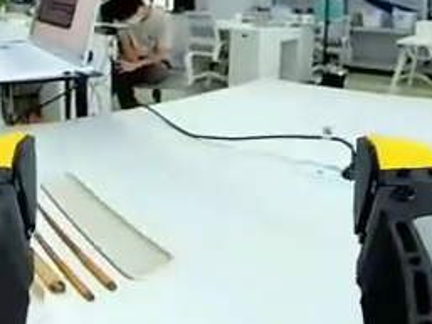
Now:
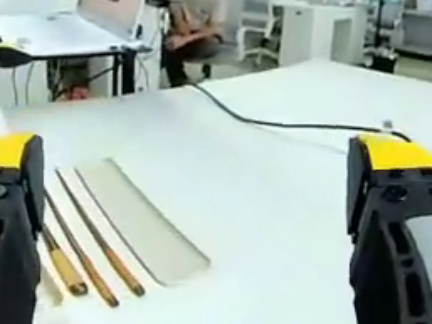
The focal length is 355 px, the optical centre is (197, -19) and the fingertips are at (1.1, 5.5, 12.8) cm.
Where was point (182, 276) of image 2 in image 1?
[146, 271]
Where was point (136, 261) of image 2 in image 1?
[105, 260]
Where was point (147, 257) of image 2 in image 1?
[114, 256]
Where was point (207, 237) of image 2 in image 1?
[168, 238]
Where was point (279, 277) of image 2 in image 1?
[238, 270]
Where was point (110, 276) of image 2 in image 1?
[83, 274]
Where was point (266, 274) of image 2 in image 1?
[225, 267]
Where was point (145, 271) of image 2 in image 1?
[114, 268]
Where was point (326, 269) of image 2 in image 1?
[285, 266]
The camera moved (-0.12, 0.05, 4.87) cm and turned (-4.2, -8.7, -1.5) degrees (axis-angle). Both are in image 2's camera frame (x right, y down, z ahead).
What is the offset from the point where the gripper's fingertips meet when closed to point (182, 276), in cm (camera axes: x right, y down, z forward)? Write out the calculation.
In image 1: (146, 271)
Lens distortion: noticeable, but triangulation still works here
With the camera's turn undone = (146, 271) rotated by (4.2, 8.7, 1.5) degrees = (195, 226)
Parallax in y = 226 - 276 = -50 px
Pixels from centre = 226 - (-19) = 245 px
Depth = (focal length × move down - pixels from centre × move ahead) / parallax = (355 × 0.05 - 245 × 4.87) / (-50) = (17.75 - 1193.15) / (-50) = -1175.4 / (-50) = 23.5 cm
Right of the camera ≈ -1.4 cm
Down from the camera ≈ 26.4 cm
Offset = (right, down, depth) - fingertips = (-1.4, 26.4, 23.5) - (1.1, 5.5, 12.8) = (-2.5, 20.9, 10.7) cm
Would the fingertips close on that exact spot? no
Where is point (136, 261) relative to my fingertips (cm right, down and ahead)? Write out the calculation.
In image 1: (105, 260)
Lens distortion: too large to triangulate
Depth by eye ≈ 25.0 cm
Right of the camera ≈ -5.6 cm
Down from the camera ≈ 26.1 cm
Offset = (right, down, depth) - fingertips = (-5.6, 26.1, 25.0) - (1.1, 5.5, 12.8) = (-6.7, 20.6, 12.2) cm
Would the fingertips close on that exact spot? no
